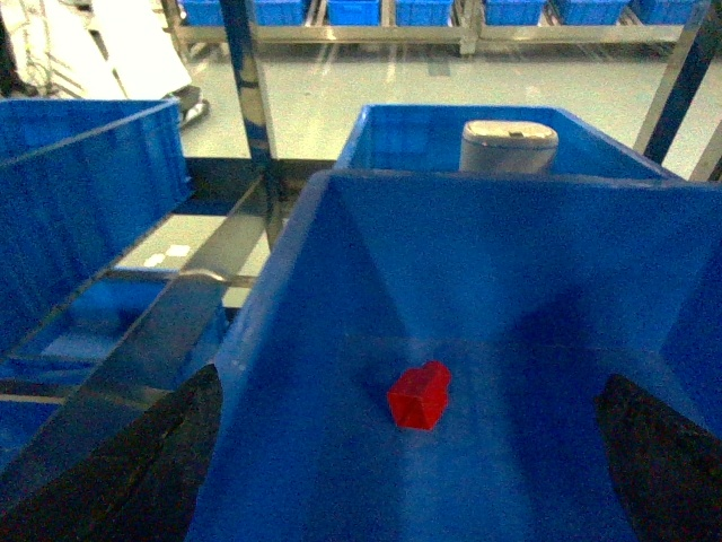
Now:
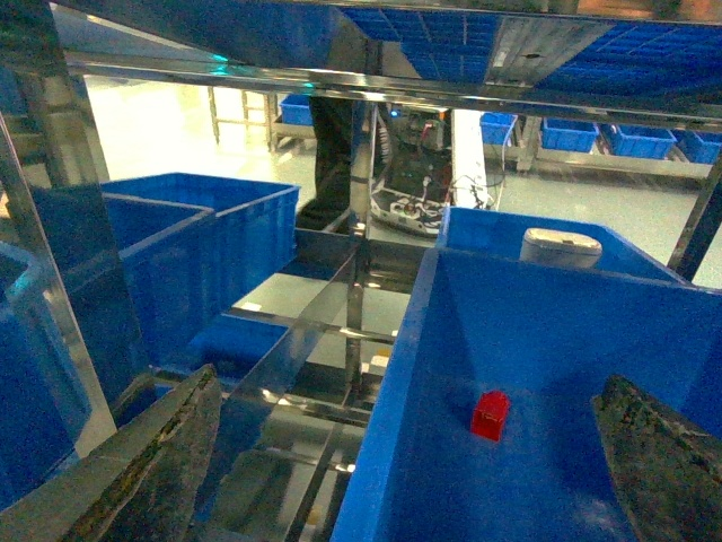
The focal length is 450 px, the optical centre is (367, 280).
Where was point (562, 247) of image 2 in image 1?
[509, 143]
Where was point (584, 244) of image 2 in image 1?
[537, 135]
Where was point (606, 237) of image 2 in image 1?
[562, 123]
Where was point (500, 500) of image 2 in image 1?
[441, 526]
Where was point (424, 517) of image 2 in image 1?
out of view
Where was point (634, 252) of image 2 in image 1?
[598, 139]
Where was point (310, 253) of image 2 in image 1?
[211, 185]
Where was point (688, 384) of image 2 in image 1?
[677, 311]
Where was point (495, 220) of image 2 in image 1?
[429, 116]
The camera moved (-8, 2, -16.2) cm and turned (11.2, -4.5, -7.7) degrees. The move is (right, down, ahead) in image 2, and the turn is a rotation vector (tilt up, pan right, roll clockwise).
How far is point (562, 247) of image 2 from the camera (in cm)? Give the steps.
In image 1: (509, 143)
Lens distortion: small
Corrected for the turn = (509, 143) rotated by (-11.2, 4.5, 7.7) degrees = (554, 254)
Shift in x = 554 - 562 = -8 px, too small to triangulate
Estimated depth ≈ 78.1 cm
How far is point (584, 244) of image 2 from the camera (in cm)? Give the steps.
In image 1: (537, 135)
Lens distortion: small
Corrected for the turn = (537, 135) rotated by (-11.2, 4.5, 7.7) degrees = (584, 250)
Shift in y = 250 - 244 = 6 px, too small to triangulate
Estimated depth ≈ 78.4 cm
